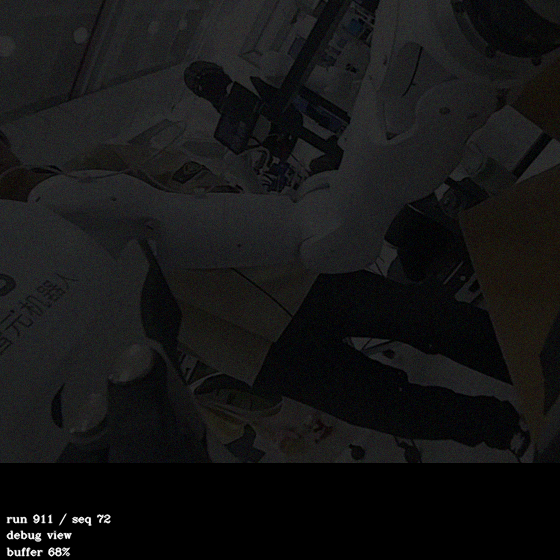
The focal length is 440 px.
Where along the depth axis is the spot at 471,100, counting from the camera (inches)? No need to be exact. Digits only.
10
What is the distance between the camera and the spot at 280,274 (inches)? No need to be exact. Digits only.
38
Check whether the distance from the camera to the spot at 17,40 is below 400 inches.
Yes
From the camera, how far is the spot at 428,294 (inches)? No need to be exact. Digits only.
43
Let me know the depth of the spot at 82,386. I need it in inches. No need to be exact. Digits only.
4
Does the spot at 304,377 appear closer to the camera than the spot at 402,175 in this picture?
No
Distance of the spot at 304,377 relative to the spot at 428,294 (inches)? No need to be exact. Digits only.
14
